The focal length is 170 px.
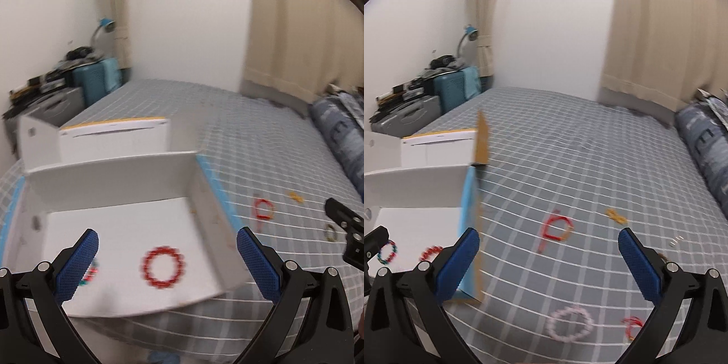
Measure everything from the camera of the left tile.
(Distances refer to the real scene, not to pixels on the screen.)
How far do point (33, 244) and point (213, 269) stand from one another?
1.084 ft

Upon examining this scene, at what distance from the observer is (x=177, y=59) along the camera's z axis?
1.011 metres

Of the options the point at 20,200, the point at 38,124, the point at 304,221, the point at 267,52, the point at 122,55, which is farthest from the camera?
the point at 122,55

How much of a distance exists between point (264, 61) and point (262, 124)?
0.478 metres

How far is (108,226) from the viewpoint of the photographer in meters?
0.306

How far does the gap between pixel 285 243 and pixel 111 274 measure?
0.357m

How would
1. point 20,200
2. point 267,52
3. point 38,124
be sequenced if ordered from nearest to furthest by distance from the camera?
point 20,200 < point 38,124 < point 267,52

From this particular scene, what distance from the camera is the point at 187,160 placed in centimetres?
31.5

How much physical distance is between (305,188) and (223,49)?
101.5 centimetres

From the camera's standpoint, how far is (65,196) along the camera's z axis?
0.929 feet

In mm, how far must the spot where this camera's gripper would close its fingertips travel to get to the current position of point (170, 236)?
195

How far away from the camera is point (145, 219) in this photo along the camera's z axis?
33.2 cm

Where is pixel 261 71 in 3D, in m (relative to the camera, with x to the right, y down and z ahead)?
(0.534, -0.713, 0.869)

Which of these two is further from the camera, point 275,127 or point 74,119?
point 275,127

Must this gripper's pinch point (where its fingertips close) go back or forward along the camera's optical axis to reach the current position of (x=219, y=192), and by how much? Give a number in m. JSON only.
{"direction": "forward", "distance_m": 0.120}

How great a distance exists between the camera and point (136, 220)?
0.326 metres

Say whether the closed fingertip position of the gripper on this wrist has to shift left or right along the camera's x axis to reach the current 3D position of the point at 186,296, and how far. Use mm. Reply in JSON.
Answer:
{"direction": "right", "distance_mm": 23}

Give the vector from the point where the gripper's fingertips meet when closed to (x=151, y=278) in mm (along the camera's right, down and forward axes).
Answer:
(-35, 120, 115)

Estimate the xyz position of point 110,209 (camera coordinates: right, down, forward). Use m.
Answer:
(-0.148, 0.057, 0.336)

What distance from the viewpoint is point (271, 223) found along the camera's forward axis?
35.7cm

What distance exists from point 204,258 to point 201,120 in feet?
2.082

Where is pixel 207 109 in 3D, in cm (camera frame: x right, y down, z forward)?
(14.3, -39.5, 88.4)

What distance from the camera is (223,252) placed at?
24.9 centimetres

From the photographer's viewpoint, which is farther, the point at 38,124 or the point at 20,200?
the point at 38,124

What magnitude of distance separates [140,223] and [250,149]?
49.8 cm

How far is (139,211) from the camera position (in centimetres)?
34.2

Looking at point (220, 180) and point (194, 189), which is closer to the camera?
point (194, 189)
